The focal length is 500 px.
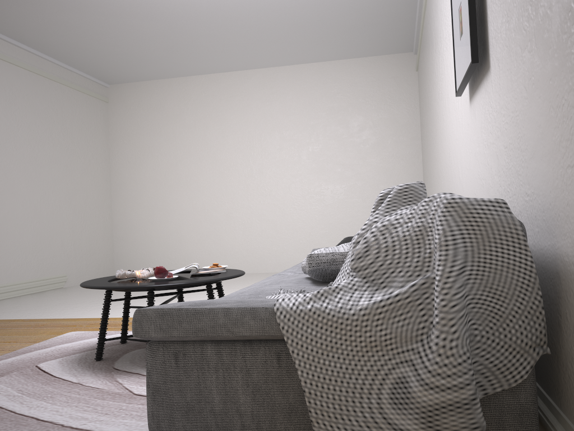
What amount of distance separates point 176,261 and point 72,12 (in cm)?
396

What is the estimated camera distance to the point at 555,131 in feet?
4.11

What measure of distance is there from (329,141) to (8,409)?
6121mm

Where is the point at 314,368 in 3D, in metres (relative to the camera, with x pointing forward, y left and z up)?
(1.28, -0.02, -0.39)

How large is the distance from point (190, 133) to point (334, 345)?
23.7ft

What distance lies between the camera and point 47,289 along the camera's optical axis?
262 inches

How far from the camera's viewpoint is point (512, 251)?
1245 mm

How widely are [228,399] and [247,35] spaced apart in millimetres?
5848

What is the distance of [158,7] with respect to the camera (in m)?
5.52

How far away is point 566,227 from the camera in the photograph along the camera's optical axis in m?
1.20

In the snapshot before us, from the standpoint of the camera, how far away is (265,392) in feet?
4.50

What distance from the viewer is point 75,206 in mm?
7335

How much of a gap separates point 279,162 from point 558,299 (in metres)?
6.64

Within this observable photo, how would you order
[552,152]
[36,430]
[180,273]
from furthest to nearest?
[180,273] > [36,430] > [552,152]

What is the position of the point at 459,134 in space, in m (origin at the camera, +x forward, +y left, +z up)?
(3.08, -0.95, 0.50)

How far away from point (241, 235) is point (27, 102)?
136 inches

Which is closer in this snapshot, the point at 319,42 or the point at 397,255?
the point at 397,255

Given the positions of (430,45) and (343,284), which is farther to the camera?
(430,45)

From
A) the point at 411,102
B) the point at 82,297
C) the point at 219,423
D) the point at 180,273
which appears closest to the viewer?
the point at 219,423

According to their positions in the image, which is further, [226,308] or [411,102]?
[411,102]

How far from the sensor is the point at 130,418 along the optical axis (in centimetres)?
187

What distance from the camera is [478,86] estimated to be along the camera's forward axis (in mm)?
2324

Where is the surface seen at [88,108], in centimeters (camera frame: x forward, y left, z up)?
(776, 342, 168)
